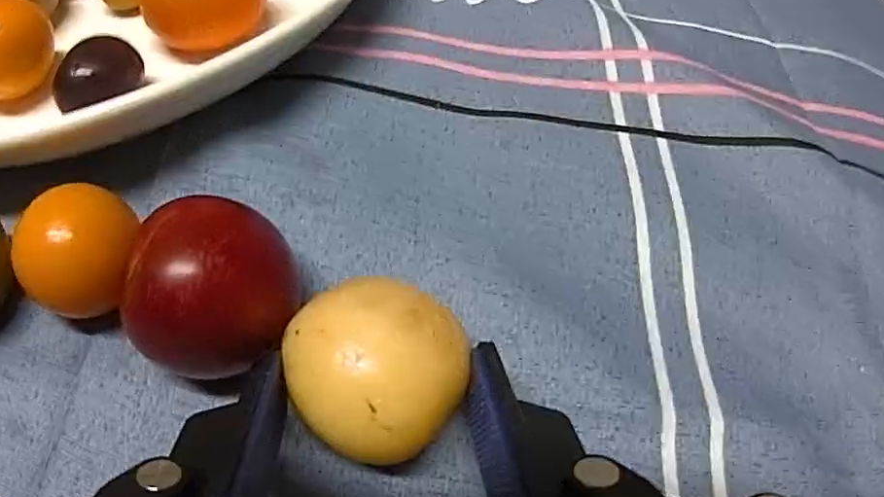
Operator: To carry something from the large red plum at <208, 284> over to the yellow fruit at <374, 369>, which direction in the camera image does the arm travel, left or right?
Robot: right
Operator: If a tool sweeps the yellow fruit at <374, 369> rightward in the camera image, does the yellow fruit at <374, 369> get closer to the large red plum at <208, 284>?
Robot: no
